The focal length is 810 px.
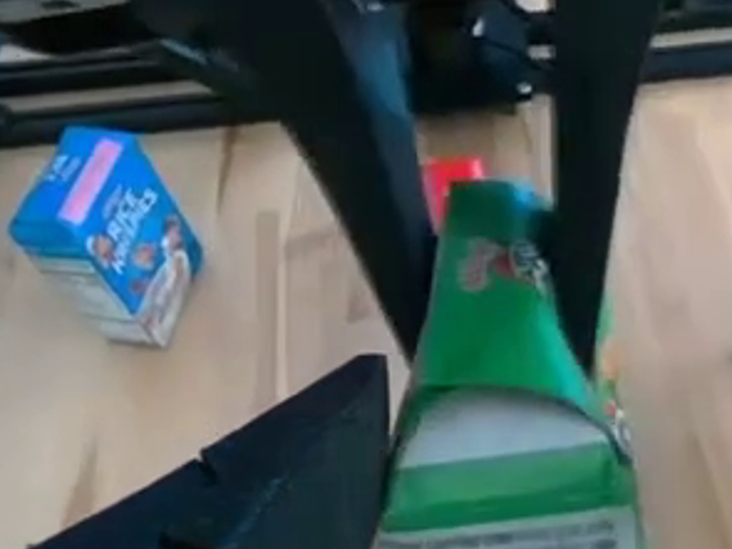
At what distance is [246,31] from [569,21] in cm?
4.8

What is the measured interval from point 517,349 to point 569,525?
0.077 ft

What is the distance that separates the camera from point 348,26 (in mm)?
128

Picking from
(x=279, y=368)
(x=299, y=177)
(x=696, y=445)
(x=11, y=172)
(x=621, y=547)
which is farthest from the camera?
(x=11, y=172)

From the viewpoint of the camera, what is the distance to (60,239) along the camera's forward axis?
44.5cm

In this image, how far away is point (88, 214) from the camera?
446mm

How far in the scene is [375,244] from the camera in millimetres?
134

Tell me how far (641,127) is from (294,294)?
0.285m

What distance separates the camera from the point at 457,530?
0.102 meters

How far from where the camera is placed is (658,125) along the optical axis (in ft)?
1.910

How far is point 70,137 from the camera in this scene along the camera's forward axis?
47.1cm

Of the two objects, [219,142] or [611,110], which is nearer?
[611,110]

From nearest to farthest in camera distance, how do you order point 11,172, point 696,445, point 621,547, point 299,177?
point 621,547 → point 696,445 → point 299,177 → point 11,172

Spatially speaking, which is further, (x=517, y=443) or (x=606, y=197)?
(x=606, y=197)

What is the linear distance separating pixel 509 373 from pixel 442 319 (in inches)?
0.64

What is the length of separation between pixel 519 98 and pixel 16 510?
418mm

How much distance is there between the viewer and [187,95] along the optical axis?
0.645m

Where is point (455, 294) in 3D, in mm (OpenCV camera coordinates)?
(14, 3, 120)

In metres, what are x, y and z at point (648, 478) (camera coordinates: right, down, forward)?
(0.163, 0.118, 0.446)

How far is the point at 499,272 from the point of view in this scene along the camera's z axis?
0.400 ft

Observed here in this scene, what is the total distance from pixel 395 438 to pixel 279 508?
0.035m

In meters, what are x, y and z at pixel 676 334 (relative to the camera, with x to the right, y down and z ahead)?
(0.198, 0.039, 0.491)
